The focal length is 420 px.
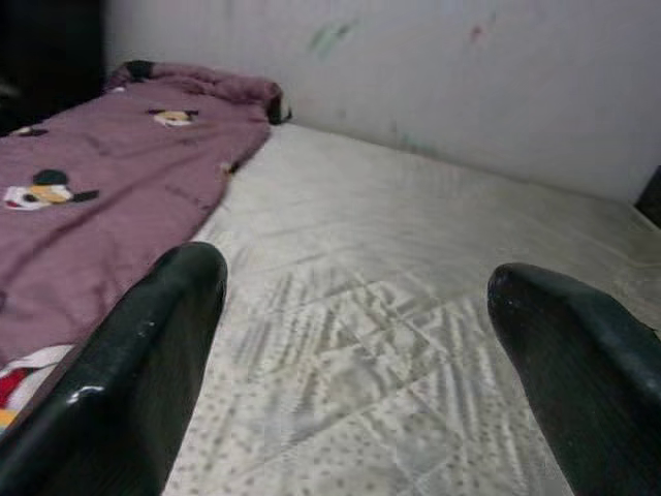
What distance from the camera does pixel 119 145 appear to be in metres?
0.89

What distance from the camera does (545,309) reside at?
78mm

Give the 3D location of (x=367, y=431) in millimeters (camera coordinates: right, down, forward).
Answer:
(38, 202, 467)

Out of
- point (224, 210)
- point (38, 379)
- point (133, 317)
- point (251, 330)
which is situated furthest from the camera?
point (224, 210)

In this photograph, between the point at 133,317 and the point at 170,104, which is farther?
the point at 170,104

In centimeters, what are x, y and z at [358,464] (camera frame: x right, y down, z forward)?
(2.7, 22.2, 43.4)

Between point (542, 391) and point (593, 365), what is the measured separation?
17 mm

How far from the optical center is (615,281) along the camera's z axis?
898 millimetres

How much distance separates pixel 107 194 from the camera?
710mm

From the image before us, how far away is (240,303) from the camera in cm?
59.8

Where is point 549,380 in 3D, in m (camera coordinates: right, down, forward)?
(0.040, 0.024, 0.077)

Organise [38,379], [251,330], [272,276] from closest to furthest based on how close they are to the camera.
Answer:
1. [38,379]
2. [251,330]
3. [272,276]

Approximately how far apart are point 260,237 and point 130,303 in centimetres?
69.0

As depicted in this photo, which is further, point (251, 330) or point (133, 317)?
point (251, 330)

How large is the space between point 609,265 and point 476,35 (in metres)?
0.71

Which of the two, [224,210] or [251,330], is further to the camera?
[224,210]

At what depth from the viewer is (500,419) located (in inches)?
20.57

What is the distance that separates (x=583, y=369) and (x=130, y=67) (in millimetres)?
1435

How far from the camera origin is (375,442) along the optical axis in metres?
0.46

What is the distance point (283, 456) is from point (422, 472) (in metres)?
0.15

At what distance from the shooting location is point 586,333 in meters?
0.07

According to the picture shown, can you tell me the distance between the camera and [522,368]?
0.288 feet

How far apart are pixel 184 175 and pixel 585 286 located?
839 millimetres
